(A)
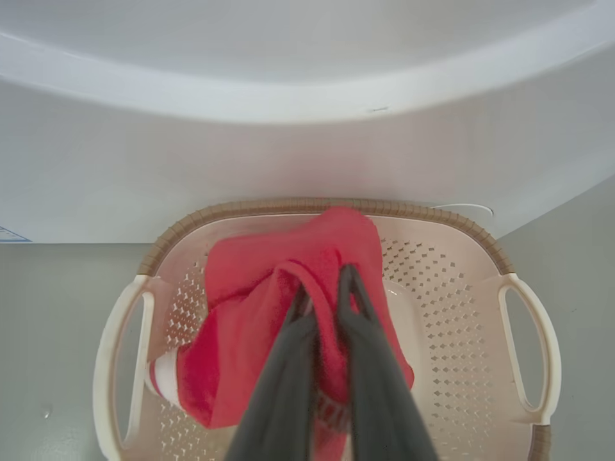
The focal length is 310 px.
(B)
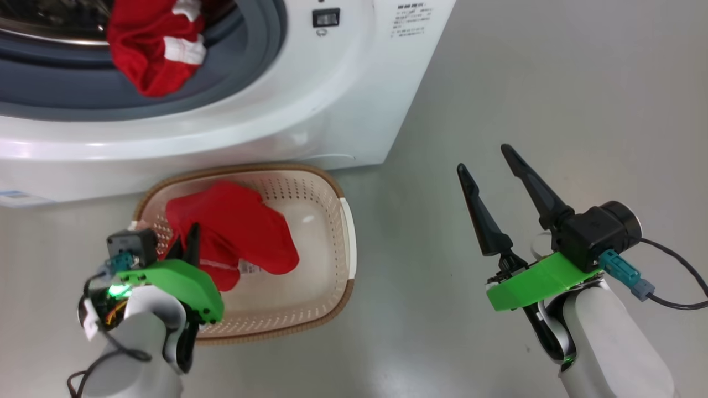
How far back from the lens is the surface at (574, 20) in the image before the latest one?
about 13.2 cm
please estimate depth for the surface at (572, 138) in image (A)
about 21.7 cm
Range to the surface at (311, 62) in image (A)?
about 16.9 cm
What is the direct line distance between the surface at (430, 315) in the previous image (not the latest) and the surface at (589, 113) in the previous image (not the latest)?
about 19.7 cm
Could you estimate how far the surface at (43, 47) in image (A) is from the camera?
about 15.4 cm
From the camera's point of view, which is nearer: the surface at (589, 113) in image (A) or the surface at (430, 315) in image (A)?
the surface at (589, 113) in image (A)
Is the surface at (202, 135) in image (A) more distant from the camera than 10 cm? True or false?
true
